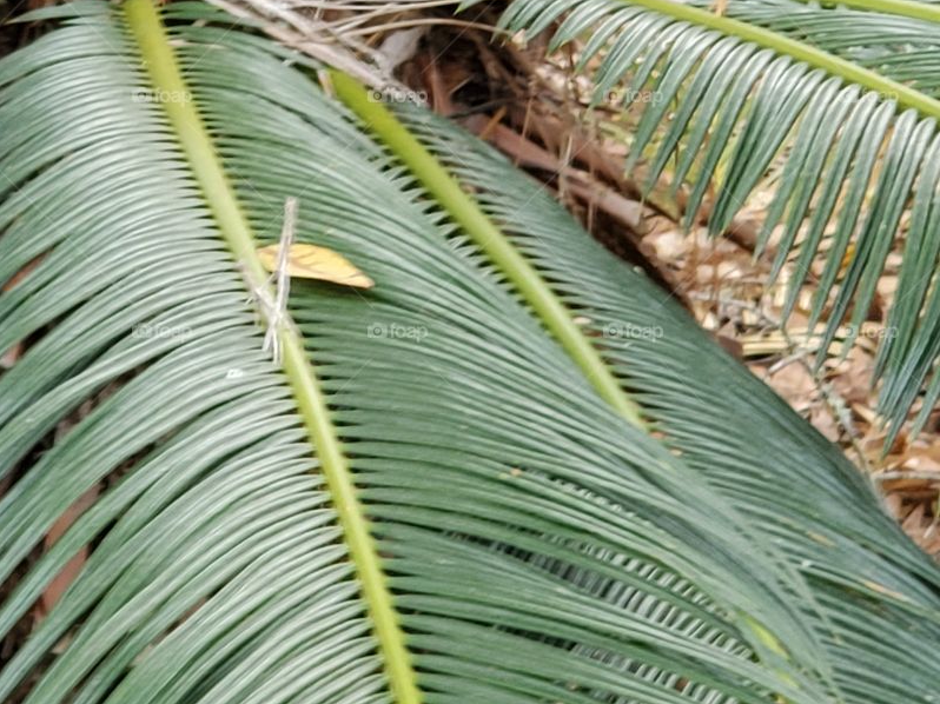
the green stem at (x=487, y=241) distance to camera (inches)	31.6
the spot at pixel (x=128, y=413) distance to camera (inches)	27.0
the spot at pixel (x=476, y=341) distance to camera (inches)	28.1
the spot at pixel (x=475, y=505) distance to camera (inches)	26.1
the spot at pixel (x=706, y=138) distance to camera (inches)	31.6
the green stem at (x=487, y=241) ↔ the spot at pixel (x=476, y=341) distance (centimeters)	9.2
